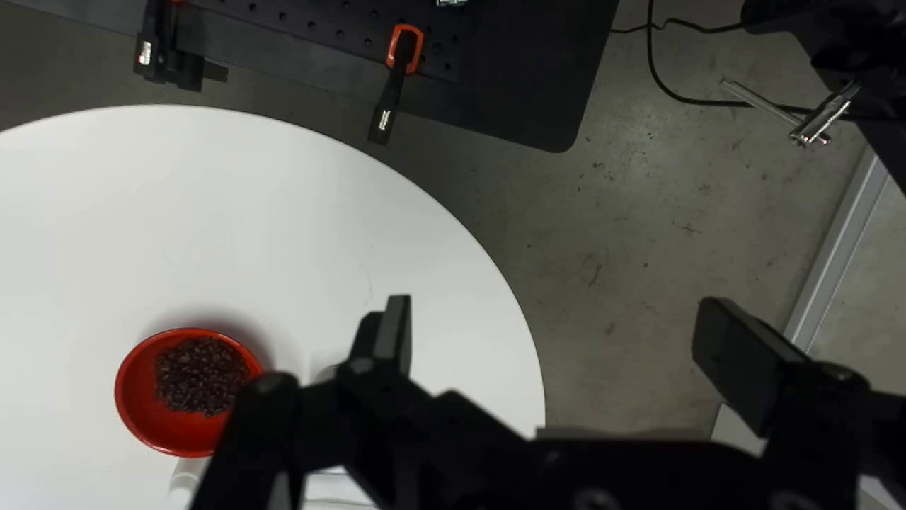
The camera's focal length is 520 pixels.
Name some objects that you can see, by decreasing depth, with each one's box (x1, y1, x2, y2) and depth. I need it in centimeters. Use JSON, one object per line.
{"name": "white cylindrical object", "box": [168, 457, 210, 510], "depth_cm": 62.1}
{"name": "red bowl", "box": [115, 328, 263, 458], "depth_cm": 61.1}

